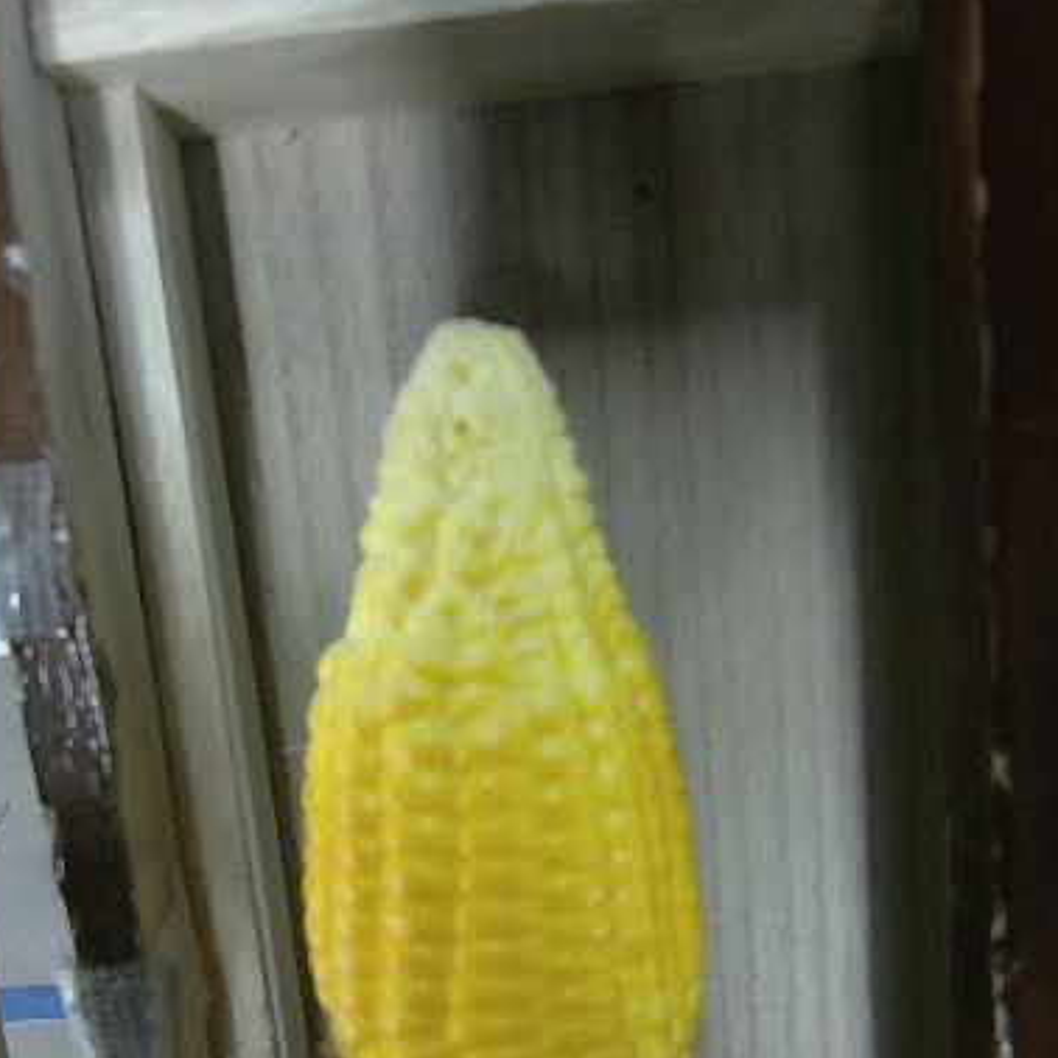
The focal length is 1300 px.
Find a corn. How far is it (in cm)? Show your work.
Position in the image: (499, 869)
Opposite edges: (306, 827), (687, 827)
Span in pixels = 687 - 306 = 381 px
True span ≈ 4.1 cm
Depth = focal length · true span / span in pixels = 1300 · 4.1 / 381 = 14.0 cm
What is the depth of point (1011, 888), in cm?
14.1
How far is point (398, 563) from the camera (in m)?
0.135
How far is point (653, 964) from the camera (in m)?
0.136
